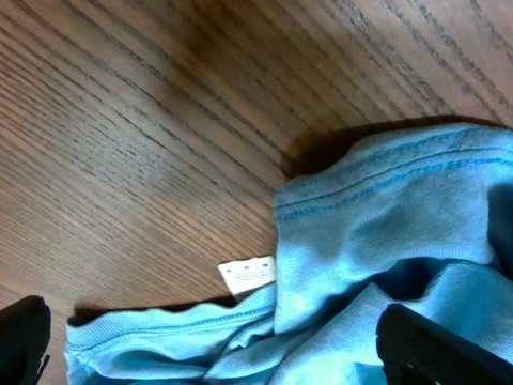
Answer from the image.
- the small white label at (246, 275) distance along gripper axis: 6 centimetres
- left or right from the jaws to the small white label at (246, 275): right
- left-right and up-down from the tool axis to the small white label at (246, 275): 1 centimetre to the right, 3 centimetres down
